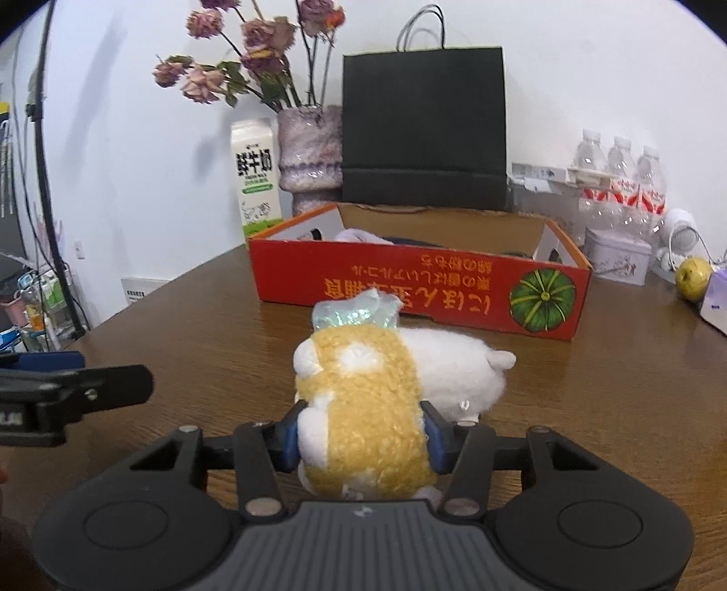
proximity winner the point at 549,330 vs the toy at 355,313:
The toy at 355,313.
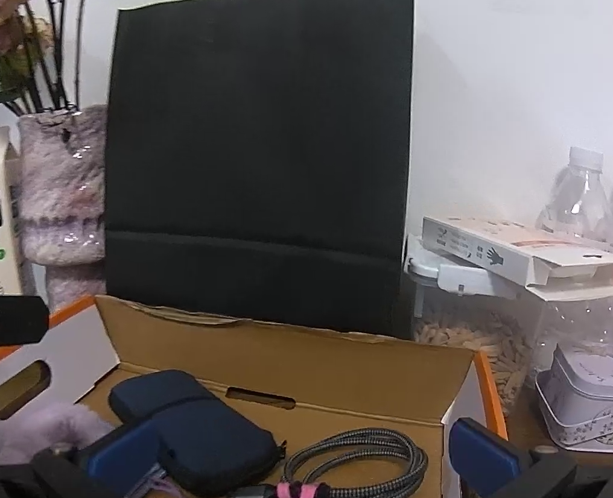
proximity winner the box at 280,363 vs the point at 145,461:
The point at 145,461.
